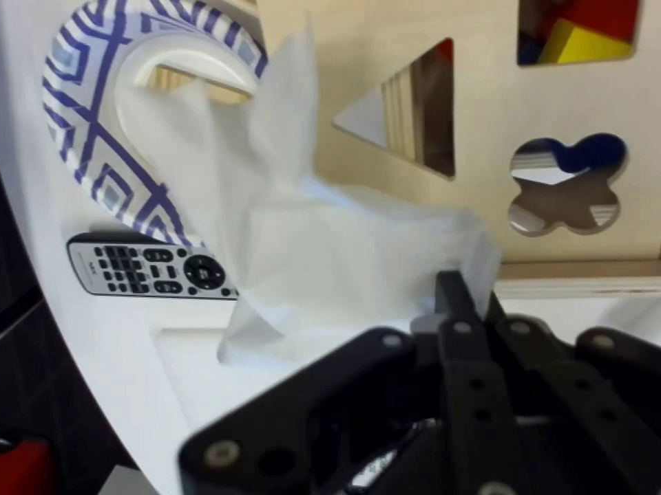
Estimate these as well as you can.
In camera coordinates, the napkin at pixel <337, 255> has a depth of 16.6cm.
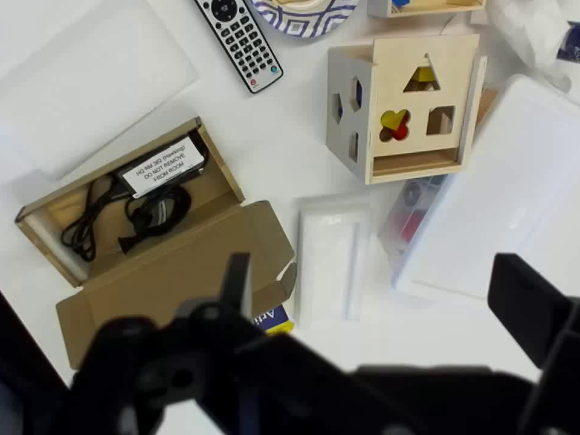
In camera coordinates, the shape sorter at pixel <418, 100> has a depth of 51.4cm.
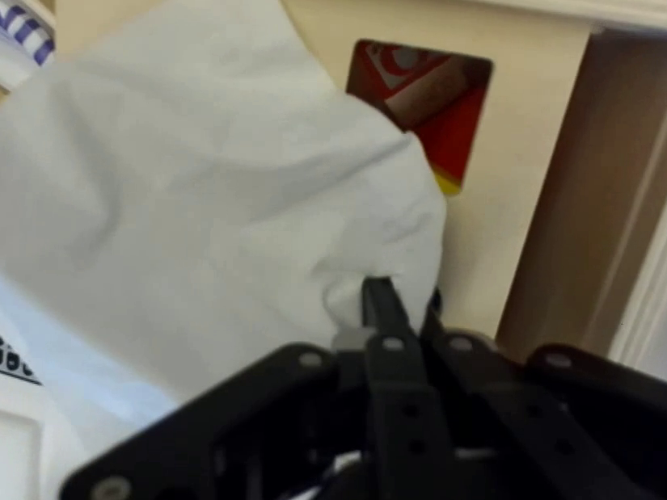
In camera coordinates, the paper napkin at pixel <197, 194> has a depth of 16.2cm.
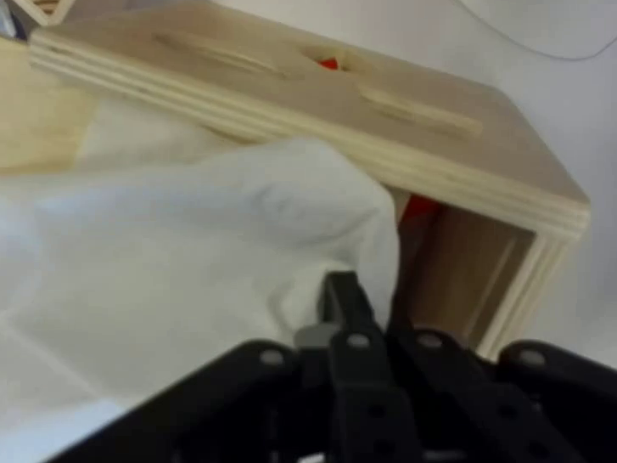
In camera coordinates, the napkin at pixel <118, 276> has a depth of 16.3cm.
